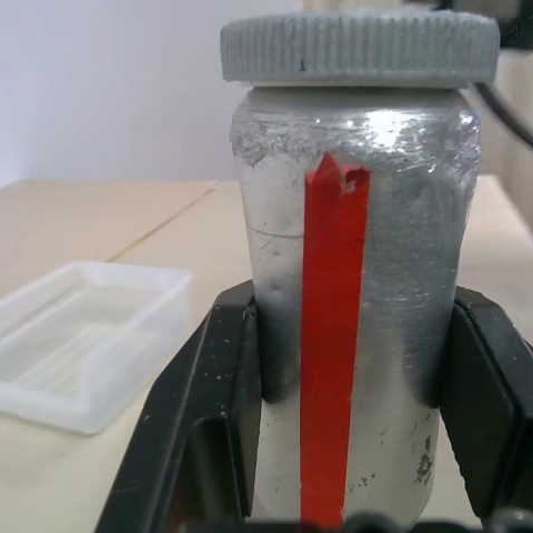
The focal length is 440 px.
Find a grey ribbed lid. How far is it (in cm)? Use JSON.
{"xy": [360, 51], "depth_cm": 5.9}
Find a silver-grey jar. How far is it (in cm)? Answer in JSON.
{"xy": [352, 334], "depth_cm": 7.1}
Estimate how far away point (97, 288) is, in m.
0.33
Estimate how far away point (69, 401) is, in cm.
20.8
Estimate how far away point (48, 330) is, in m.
0.29
